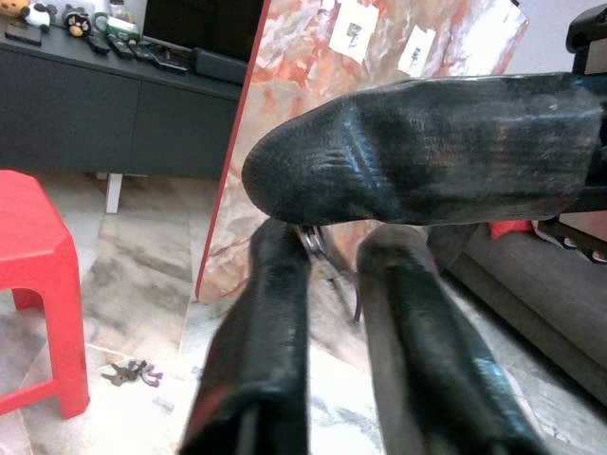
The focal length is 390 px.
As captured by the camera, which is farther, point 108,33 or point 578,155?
point 108,33

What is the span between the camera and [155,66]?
1.235 m

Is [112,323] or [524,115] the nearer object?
[524,115]

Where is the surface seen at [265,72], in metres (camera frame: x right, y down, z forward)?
(-0.075, -0.278, 0.688)

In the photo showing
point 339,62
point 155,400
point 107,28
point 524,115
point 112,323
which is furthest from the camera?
point 107,28

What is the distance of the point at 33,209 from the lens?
2.159ft

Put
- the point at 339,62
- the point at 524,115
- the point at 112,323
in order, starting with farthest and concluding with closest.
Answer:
the point at 112,323, the point at 339,62, the point at 524,115

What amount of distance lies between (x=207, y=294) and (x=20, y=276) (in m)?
0.373

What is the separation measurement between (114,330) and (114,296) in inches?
5.08

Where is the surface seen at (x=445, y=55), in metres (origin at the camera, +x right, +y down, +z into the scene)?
(0.352, -0.434, 0.966)

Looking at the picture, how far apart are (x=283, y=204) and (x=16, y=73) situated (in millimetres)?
1182

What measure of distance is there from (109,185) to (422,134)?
4.742 ft

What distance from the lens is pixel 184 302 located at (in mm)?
1167

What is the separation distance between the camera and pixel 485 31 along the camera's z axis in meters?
1.004

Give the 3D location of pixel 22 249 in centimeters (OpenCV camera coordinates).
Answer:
(-43.2, 3.6, 57.8)

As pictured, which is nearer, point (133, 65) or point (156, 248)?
point (133, 65)

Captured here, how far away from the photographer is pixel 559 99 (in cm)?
6.8

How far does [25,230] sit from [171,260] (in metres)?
0.705

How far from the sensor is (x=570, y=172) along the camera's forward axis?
2.77 inches

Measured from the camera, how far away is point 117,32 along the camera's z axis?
4.253 ft

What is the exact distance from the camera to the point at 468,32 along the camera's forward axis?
0.966 m

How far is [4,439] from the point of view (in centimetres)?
72.8

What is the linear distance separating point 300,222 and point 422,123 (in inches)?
1.15
